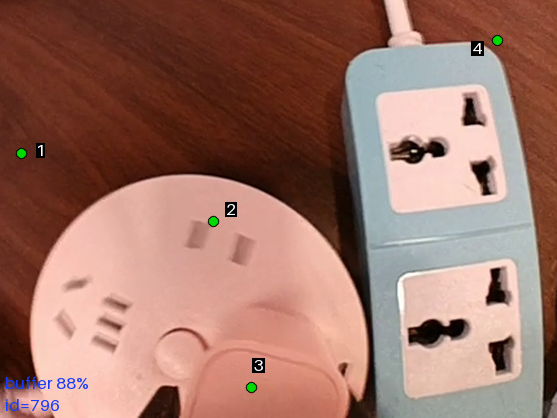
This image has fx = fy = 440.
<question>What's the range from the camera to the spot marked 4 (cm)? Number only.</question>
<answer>14.7</answer>
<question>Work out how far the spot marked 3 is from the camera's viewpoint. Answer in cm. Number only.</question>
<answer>7.2</answer>
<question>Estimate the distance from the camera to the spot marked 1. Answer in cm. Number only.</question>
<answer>16.3</answer>
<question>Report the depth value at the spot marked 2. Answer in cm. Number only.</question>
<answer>12.0</answer>
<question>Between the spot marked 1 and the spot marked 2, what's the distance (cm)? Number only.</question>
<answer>10.3</answer>
